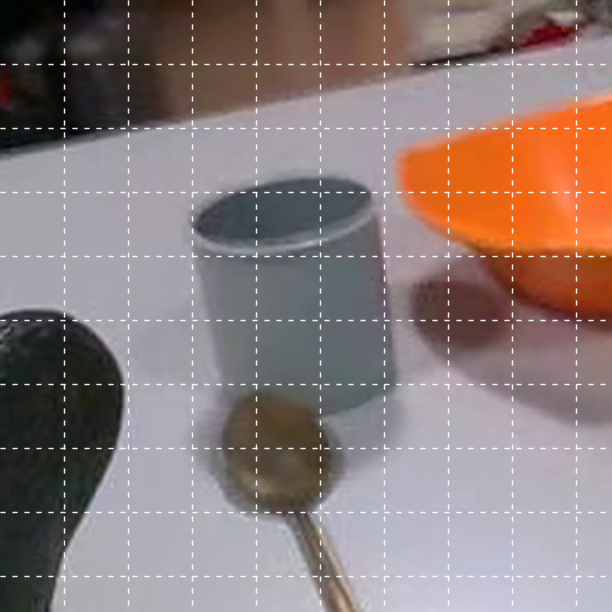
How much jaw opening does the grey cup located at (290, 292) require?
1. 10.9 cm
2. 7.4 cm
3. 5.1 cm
2.
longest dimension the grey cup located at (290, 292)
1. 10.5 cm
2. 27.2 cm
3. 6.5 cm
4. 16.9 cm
1.
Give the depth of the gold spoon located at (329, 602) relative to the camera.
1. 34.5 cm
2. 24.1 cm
1.
